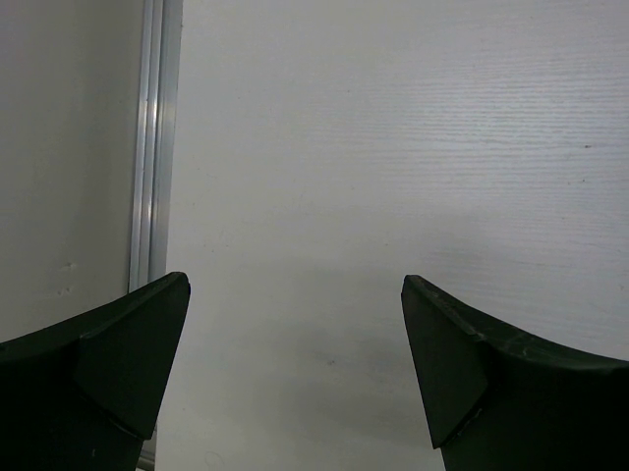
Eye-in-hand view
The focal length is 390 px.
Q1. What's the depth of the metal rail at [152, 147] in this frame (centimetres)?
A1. Somewhere near 37.0 centimetres.

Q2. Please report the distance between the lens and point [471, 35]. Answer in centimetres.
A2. It's 25.0 centimetres away.

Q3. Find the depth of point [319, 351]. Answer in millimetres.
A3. Roughly 289 millimetres.

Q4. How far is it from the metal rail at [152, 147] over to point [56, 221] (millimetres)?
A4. About 107 millimetres, straight-line.

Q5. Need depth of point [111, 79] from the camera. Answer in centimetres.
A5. It's 36.3 centimetres away.

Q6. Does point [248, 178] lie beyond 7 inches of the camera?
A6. yes

